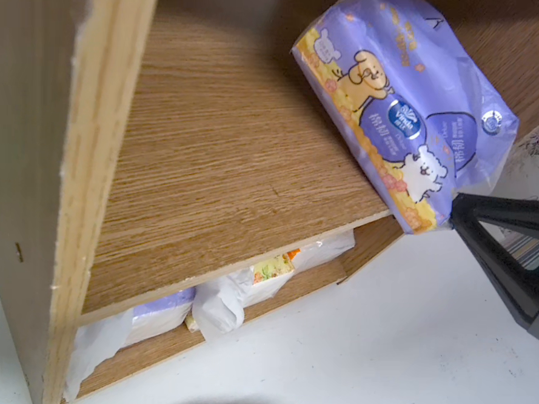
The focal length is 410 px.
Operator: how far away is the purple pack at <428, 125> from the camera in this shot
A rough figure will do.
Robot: 24 cm
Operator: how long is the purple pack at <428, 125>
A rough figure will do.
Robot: 13 cm
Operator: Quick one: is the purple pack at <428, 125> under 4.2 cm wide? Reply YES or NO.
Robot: NO
